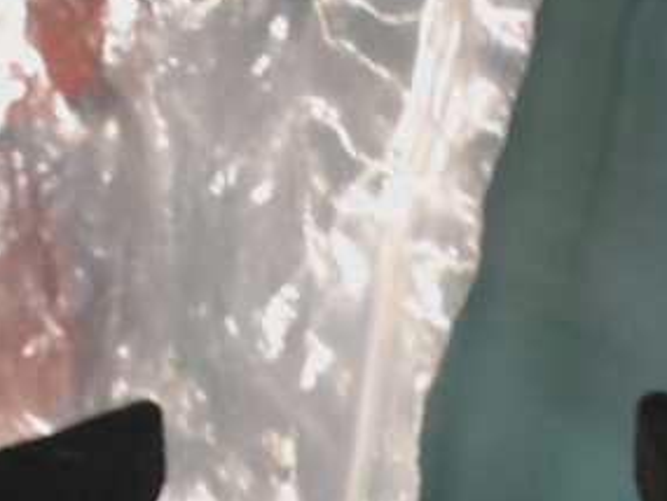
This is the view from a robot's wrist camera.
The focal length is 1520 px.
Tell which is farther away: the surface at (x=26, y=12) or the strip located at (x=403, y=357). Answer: the surface at (x=26, y=12)
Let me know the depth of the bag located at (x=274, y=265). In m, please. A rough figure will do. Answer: 0.22 m
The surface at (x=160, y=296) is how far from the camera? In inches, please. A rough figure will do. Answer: 9 in
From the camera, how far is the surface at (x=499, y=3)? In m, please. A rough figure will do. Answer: 0.18 m
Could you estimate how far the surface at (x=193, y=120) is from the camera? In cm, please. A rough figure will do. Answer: 23 cm
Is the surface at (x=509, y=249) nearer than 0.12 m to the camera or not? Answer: no
